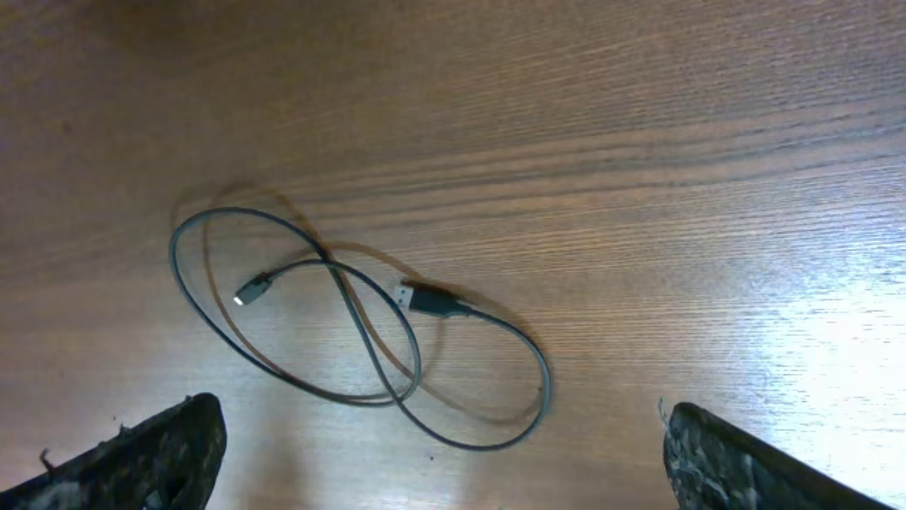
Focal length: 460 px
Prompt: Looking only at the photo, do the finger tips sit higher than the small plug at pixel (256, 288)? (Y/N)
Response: N

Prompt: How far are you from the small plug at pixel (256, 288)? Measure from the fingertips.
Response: 11 in

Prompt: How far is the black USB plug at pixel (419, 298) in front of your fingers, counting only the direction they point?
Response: 7 in

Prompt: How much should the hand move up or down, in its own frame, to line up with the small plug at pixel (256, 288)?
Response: down by 3 in

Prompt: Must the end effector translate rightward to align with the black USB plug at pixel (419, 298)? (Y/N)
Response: N

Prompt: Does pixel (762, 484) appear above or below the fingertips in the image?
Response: below

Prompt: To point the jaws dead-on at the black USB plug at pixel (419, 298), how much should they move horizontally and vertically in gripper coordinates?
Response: left by 1 in; down by 3 in

